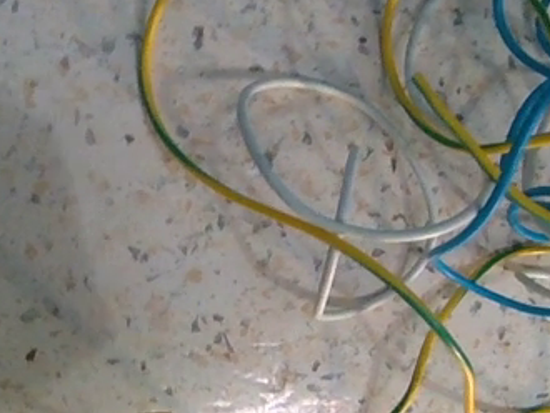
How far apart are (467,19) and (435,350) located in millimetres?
72

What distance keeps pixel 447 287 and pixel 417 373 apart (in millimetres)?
22

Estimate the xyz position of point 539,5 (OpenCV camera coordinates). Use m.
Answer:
(0.056, -0.043, 0.148)

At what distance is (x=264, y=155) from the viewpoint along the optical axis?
0.126m

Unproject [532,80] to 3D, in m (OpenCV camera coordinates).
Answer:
(0.057, -0.028, 0.154)

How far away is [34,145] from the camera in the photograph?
107 millimetres

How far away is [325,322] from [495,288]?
4.3 cm

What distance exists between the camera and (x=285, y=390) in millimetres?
131

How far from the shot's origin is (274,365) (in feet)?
0.424

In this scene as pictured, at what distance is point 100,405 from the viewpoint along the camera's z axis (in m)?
0.115

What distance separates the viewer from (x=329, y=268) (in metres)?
0.132

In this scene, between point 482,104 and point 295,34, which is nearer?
point 295,34

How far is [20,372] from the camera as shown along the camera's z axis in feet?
0.354

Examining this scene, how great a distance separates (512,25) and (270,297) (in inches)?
3.19

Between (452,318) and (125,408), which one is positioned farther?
(452,318)

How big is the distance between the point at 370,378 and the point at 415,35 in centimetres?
7.1

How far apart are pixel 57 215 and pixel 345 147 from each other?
0.059 m

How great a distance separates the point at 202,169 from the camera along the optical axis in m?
0.121

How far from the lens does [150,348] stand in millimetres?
118

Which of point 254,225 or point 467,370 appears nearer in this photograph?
point 254,225

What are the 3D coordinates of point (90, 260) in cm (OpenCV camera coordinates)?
(-3.3, 1.0, 11.3)
